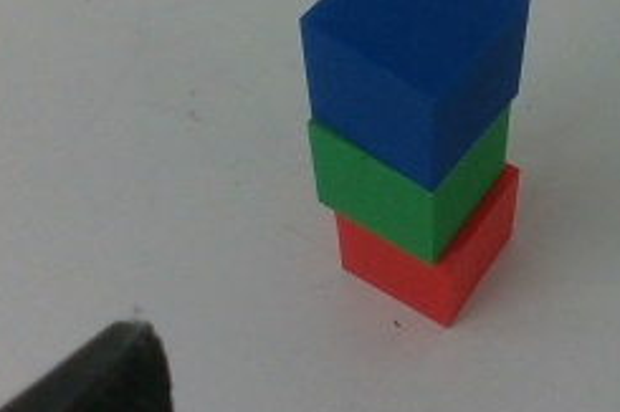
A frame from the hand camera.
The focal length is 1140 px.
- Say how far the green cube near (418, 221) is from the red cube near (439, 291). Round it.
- Best guess: 0.06 m.
